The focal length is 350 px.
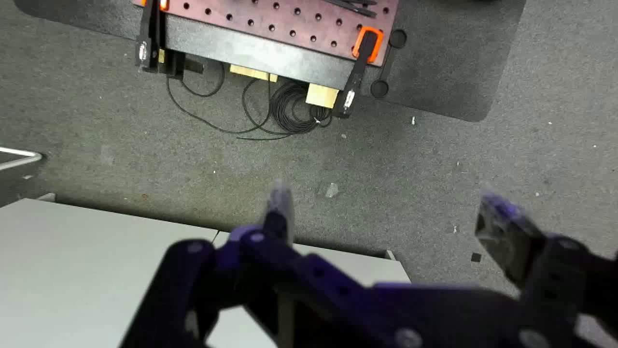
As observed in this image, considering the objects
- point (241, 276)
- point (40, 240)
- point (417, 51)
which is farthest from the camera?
point (40, 240)

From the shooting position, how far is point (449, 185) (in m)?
1.08

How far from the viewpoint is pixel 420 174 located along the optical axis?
1072mm

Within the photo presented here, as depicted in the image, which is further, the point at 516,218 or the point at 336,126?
the point at 336,126

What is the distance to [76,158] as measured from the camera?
106.8 cm

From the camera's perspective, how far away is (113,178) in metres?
1.08

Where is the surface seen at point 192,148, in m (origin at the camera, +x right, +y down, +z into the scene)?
(-0.356, -0.079, 1.060)

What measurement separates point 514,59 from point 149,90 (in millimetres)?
1050

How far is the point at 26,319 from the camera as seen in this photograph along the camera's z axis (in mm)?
610

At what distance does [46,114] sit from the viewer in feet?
3.43

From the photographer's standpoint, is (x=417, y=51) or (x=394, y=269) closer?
(x=417, y=51)

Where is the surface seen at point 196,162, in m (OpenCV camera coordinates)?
(-0.346, -0.038, 1.067)

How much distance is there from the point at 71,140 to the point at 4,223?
0.941ft

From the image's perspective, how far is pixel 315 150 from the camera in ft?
3.47

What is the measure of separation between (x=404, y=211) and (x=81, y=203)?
99.6 cm

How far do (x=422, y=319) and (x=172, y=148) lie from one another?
1.08 metres

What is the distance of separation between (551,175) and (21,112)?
62.71 inches

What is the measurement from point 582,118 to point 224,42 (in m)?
1.10

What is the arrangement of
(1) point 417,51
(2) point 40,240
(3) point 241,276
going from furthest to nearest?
(2) point 40,240 → (1) point 417,51 → (3) point 241,276

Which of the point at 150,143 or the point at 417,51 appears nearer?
the point at 417,51

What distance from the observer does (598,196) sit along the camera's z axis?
1098 millimetres

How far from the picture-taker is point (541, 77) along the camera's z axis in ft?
3.34

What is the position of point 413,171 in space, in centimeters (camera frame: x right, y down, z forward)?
(30.6, -0.9, 107.0)
